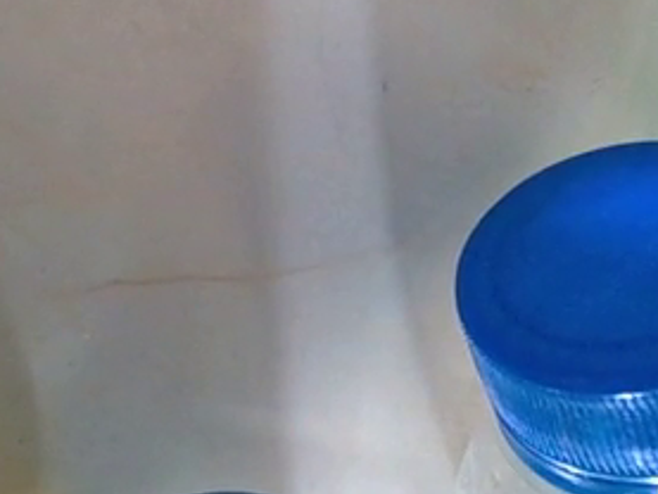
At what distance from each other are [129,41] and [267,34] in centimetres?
1.4

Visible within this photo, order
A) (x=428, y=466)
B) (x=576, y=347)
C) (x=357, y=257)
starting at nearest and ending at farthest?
1. (x=576, y=347)
2. (x=357, y=257)
3. (x=428, y=466)

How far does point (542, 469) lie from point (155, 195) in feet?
0.14

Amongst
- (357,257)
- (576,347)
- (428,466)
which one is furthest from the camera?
(428,466)

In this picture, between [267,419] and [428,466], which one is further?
[428,466]

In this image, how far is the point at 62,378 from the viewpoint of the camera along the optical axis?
0.09 m

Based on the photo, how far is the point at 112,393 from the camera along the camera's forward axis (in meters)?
0.09

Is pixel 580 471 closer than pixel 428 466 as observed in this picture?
Yes

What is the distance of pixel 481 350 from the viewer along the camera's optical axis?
8.0 cm

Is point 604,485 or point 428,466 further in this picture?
point 428,466

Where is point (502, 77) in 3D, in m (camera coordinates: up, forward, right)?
(0.018, 0.103, 0.018)

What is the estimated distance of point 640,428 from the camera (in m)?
0.07

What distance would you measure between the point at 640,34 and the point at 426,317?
4.2cm

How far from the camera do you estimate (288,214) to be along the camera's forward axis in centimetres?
9.3

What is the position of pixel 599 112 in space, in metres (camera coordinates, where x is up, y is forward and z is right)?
(0.016, 0.115, 0.032)

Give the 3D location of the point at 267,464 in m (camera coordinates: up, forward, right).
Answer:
(-0.024, 0.106, -0.007)

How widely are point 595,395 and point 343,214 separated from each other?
0.109 feet

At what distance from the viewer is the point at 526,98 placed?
10.7 centimetres

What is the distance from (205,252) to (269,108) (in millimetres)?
15

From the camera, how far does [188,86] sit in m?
0.08

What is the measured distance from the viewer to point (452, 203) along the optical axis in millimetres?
107

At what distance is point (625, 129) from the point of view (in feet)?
0.39
